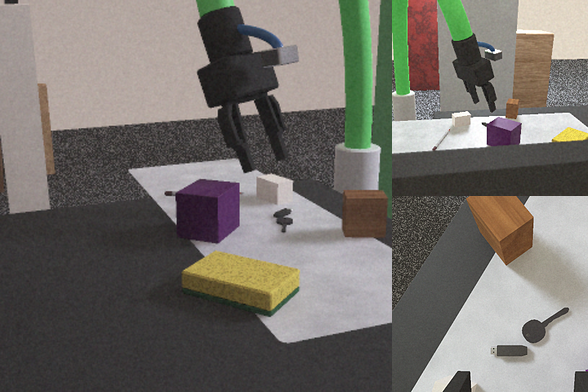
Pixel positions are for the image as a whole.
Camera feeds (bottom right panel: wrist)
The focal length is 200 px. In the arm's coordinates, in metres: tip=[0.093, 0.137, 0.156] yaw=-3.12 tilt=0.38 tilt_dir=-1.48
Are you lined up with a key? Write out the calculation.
Key: pixel (539, 327)
Where the gripper would land: (524, 369)
Error right in the image ≈ 0.016 m
Error up in the image ≈ 0.044 m
Image right, in the arm's axes = (cos(yaw), sin(yaw)) = (cos(-3.12), sin(-3.12)) = (-1.000, -0.022)
Image up, in the arm's axes = (-sin(yaw), cos(yaw)) = (0.022, -1.000)
Move = error right * image right + error up * image up = 0.016 * (-1.000, -0.022) + 0.044 * (0.022, -1.000) = (-0.015, -0.044) m
New position = tip + move = (0.093, 0.137) + (-0.015, -0.044) = (0.078, 0.093) m
Distance to move = sqrt((-0.015)^2 + (-0.044)^2) = 0.046 m
Lined up (within 0.02 m)? 0.046 >= 0.02, so no
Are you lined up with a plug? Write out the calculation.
Plug: pixel (509, 350)
Where the gripper would land: (524, 369)
Error right in the image ≈ -0.016 m
Error up in the image ≈ 0.019 m
Image right, in the arm's axes = (cos(yaw), sin(yaw)) = (cos(-3.12), sin(-3.12)) = (-1.000, -0.022)
Image up, in the arm's axes = (-sin(yaw), cos(yaw)) = (0.022, -1.000)
Move = error right * image right + error up * image up = -0.016 * (-1.000, -0.022) + 0.019 * (0.022, -1.000) = (0.016, -0.019) m
New position = tip + move = (0.093, 0.137) + (0.016, -0.019) = (0.109, 0.118) m
Distance to move = sqrt(0.016^2 + (-0.019)^2) = 0.025 m
Lined up (within 0.02 m)? 0.025 >= 0.02, so no
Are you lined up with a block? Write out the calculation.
Block: pixel (503, 221)
Where the gripper would land: (524, 369)
Error right in the image ≈ -0.018 m
Error up in the image ≈ 0.133 m
Image right, in the arm's axes = (cos(yaw), sin(yaw)) = (cos(-3.12), sin(-3.12)) = (-1.000, -0.022)
Image up, in the arm's axes = (-sin(yaw), cos(yaw)) = (0.022, -1.000)
Move = error right * image right + error up * image up = -0.018 * (-1.000, -0.022) + 0.133 * (0.022, -1.000) = (0.021, -0.133) m
New position = tip + move = (0.093, 0.137) + (0.021, -0.133) = (0.114, 0.004) m
Distance to move = sqrt(0.021^2 + (-0.133)^2) = 0.135 m
Lined up (within 0.02 m)? 0.135 >= 0.02, so no
